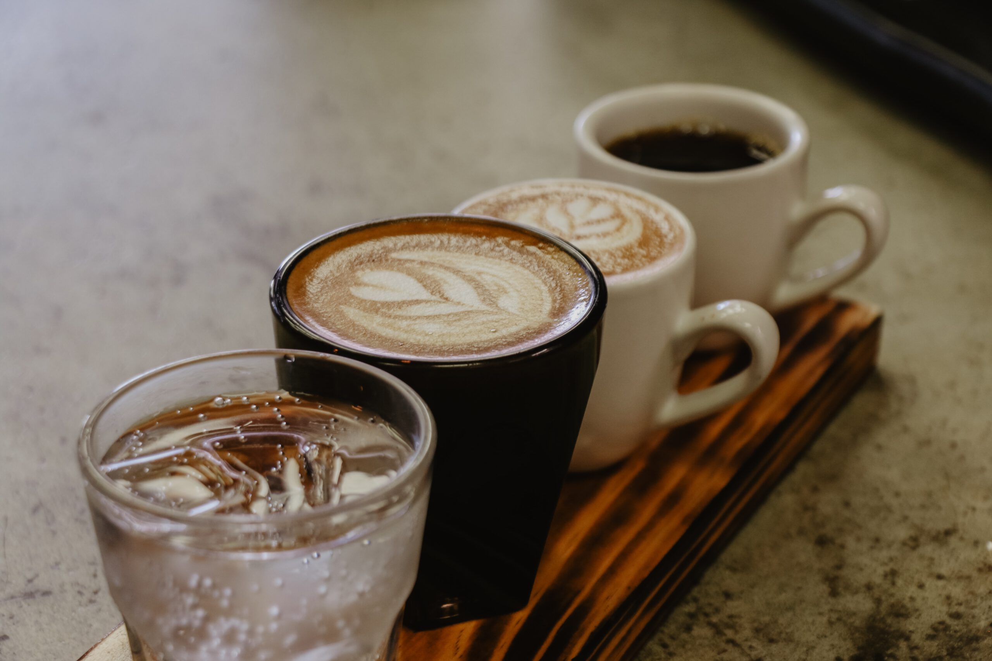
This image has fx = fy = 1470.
Question: Find the distance between the rim of black mug at pixel column 438, row 362 and the camera.
Answer: roughly 33.9 cm

Question: Compute the depth of the black ceramic mug at pixel column 463, row 378 in camera coordinates.
Answer: roughly 33.9 cm

Question: What is the Euclidean distance between the glass rim at pixel column 246, row 518 and the rim of black mug at pixel column 438, row 362?
Answer: roughly 6.6 cm

Question: How do the glass rim at pixel column 246, row 518 and the spot at column 318, row 311 compare, which is closer to the camera?
Answer: the glass rim at pixel column 246, row 518

Question: Range to the spot at column 337, row 420?
Answer: roughly 33.9 cm

Question: Would you say the spot at column 680, row 332 or the spot at column 343, row 384 is farther from the camera?
Answer: the spot at column 680, row 332

Question: How far do you reckon the spot at column 680, row 332 is from the black ceramic mug at pixel column 463, row 378?
Answer: roughly 11.3 cm

